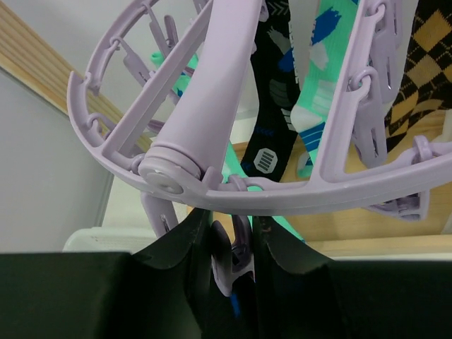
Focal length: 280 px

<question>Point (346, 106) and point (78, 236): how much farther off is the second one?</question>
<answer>It's 18.0 in farther away.</answer>
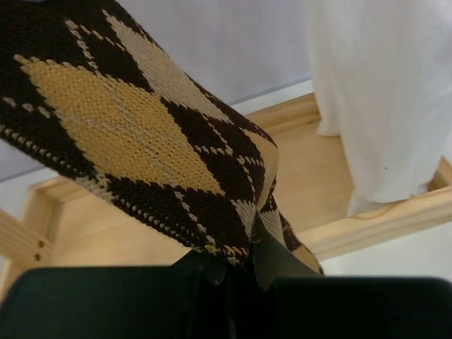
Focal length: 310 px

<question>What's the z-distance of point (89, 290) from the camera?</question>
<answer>I'd estimate 1.3 in.</answer>
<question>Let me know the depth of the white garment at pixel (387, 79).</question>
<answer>Somewhere near 8.0 in.</answer>
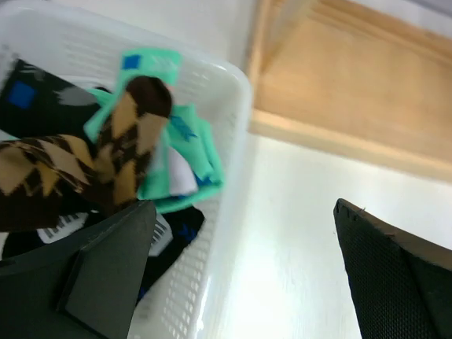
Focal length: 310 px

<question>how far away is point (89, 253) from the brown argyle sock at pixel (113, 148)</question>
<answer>I get 8.5 in.</answer>
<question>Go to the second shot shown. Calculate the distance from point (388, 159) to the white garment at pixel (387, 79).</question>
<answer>It's about 2.6 in.</answer>
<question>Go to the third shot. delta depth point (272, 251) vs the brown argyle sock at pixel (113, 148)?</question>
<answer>Just about 5.0 in.</answer>
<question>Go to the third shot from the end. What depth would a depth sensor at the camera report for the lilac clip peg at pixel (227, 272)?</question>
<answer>I'd estimate 5.3 in.</answer>
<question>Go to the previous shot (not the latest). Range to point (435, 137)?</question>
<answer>Point (435, 137) sits about 8.8 in away.</answer>
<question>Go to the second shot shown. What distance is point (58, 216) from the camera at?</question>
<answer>20.3 in from the camera.</answer>
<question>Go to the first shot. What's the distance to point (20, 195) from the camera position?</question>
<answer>Depth: 23.7 in.</answer>
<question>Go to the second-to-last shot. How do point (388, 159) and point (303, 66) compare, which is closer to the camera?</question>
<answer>Point (388, 159), it seems.</answer>
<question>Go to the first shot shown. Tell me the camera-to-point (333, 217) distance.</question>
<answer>20.0 in from the camera.</answer>
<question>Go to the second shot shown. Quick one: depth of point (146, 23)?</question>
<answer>Looks like 19.4 in.</answer>
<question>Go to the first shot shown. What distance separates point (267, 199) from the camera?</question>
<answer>Maybe 4.0 in.</answer>
